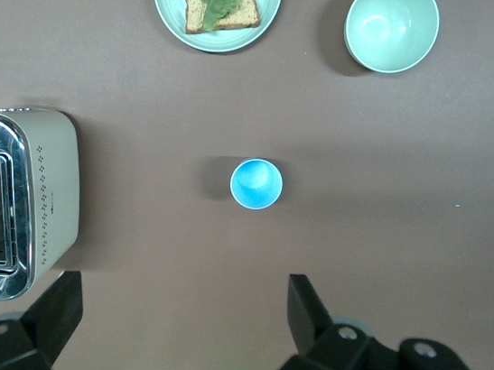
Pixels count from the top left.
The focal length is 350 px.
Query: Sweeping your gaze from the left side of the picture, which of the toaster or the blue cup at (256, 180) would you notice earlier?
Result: The toaster.
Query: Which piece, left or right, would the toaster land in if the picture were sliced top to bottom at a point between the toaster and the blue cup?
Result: Left.
